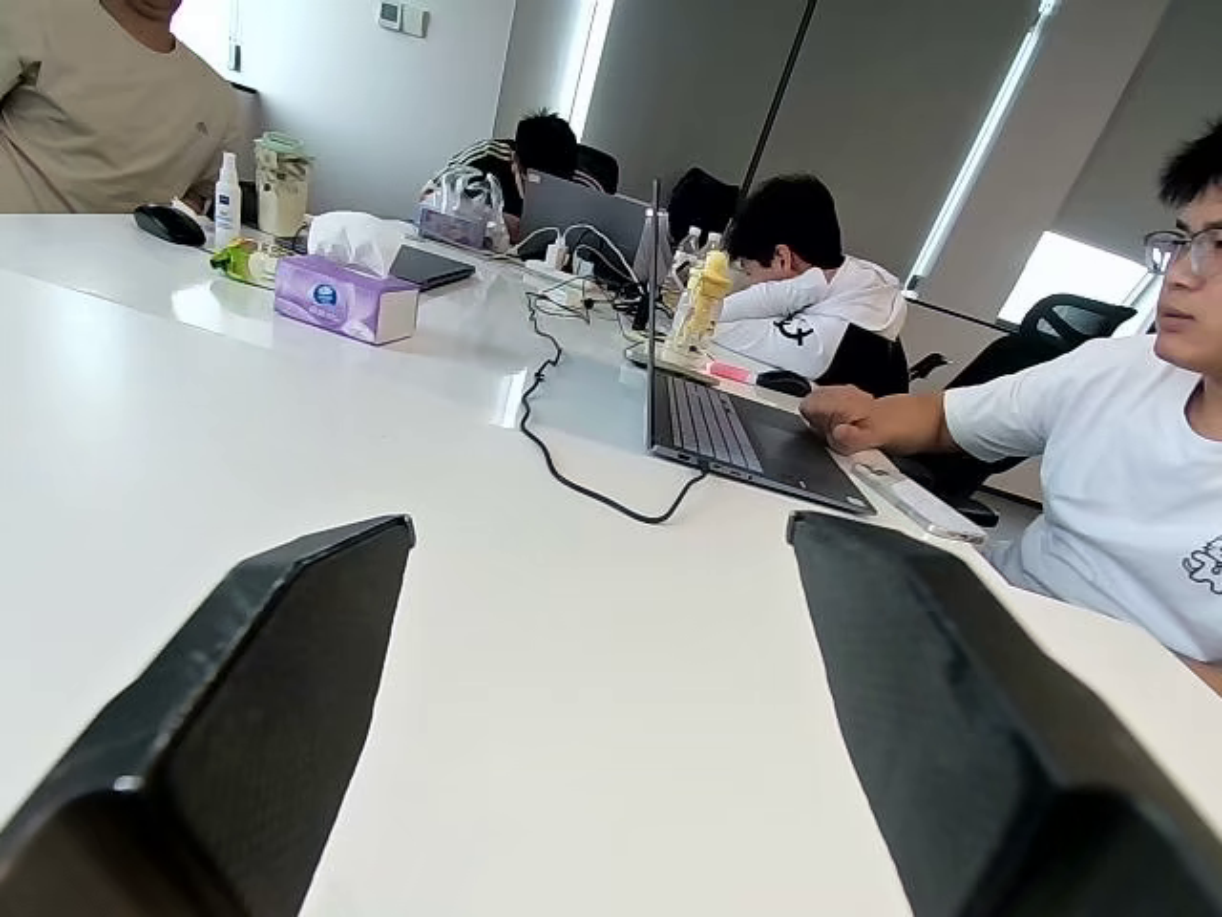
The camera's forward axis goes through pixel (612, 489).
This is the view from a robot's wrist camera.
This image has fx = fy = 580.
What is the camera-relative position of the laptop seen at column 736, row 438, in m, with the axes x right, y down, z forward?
[0.155, -0.064, 0.708]
